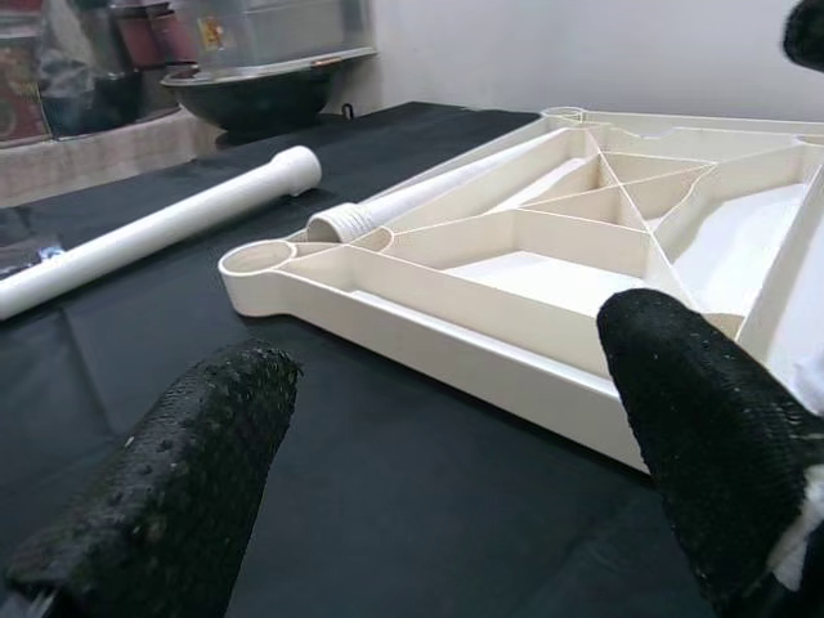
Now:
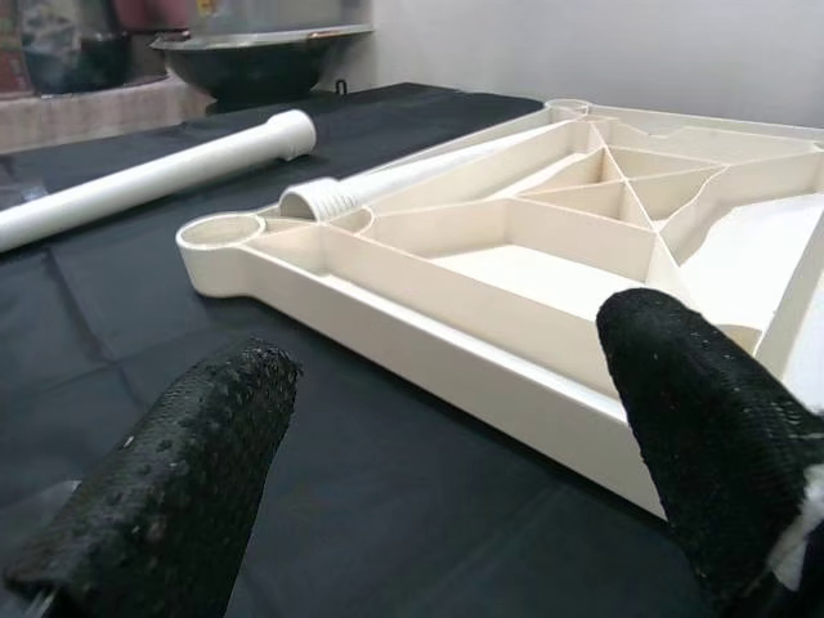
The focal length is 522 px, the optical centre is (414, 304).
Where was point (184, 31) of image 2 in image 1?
[193, 64]
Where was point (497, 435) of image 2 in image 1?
[518, 421]
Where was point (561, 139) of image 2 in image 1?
[560, 148]
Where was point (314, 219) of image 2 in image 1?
[340, 241]
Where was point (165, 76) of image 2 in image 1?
[176, 109]
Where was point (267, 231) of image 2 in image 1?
[298, 255]
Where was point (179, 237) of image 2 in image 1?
[221, 265]
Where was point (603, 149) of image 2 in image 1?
[598, 156]
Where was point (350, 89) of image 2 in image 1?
[357, 113]
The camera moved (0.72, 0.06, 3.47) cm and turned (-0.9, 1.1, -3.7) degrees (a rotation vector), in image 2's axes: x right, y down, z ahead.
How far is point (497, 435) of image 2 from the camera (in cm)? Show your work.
Match in image 1: (518, 421)
Lens distortion: small
Corrected for the turn = (518, 421) rotated by (0.9, -1.1, 3.7) degrees = (500, 418)
Parallax in y = 418 - 435 = -17 px
Pixels from centre = 418 - 304 = 114 px
Depth = (focal length * move down - pixels from centre * move ahead) / parallax = (522 * 0.06 - 114 * 3.47) / (-17) = (31.32 - 395.58) / (-17) = -364.26 / (-17) = 21.4 cm
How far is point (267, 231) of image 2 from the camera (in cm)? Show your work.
Match in image 1: (298, 255)
Lens distortion: small
Corrected for the turn = (298, 255) rotated by (0.9, -1.1, 3.7) degrees = (291, 239)
Parallax in x = 291 - 267 = 24 px
Pixels from centre = 291 - 414 = -123 px
Depth = (focal length * move right - pixels from centre * move ahead) / parallax = (522 * 0.72 - (-123) * 3.47) / 24 = (375.84 - (-426.81)) / 24 = 802.65 / 24 = 33.4 cm
